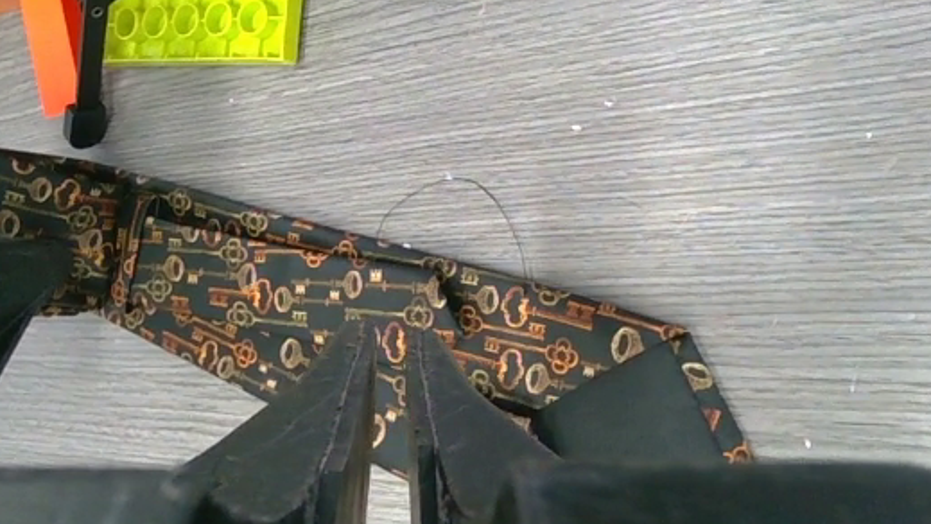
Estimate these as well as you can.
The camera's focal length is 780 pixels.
Query: Which side would I find the black tripod leg near column 87, row 112 on relative to my fingers, left or right?
Result: left
Query: What side-to-side motion aligns the claw with the orange block near column 51, row 4? (Unit: mm)
Result: left 144 millimeters
Query: How far is the orange block near column 51, row 4 in front of your fingers, counting only the gripper's forward direction? (Unit: mm)
Result: 205 millimeters
